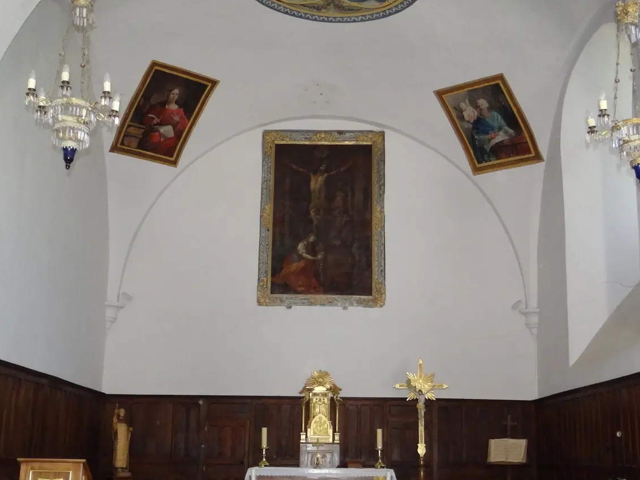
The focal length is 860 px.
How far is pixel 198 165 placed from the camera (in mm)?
13585

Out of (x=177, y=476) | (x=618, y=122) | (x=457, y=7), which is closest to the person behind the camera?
(x=618, y=122)

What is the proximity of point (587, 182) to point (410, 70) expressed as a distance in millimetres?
2846

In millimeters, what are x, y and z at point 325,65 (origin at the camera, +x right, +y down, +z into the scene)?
(79, -2457, 12231)

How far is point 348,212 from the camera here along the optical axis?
1352 centimetres

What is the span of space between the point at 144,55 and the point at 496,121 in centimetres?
492

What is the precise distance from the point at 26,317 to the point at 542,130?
7.14 meters

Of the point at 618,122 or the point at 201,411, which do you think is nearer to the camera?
the point at 618,122

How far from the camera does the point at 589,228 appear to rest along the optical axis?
449 inches

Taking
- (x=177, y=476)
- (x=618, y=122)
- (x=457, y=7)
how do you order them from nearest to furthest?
(x=618, y=122) → (x=457, y=7) → (x=177, y=476)

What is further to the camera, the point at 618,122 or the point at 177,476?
the point at 177,476

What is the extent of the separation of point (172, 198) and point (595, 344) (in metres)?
6.65

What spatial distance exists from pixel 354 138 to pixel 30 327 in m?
6.15

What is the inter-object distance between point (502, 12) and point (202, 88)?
14.3 feet

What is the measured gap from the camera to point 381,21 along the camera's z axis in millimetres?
11076

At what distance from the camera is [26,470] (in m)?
6.54

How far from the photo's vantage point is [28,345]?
9.57 m

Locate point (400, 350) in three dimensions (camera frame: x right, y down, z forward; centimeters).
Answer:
(121, 166, 1293)

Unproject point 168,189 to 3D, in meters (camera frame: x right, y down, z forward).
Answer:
(-2.36, -0.78, 13.50)

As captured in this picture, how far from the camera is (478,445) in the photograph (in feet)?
41.3

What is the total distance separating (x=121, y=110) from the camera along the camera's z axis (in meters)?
11.9

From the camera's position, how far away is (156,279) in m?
13.2
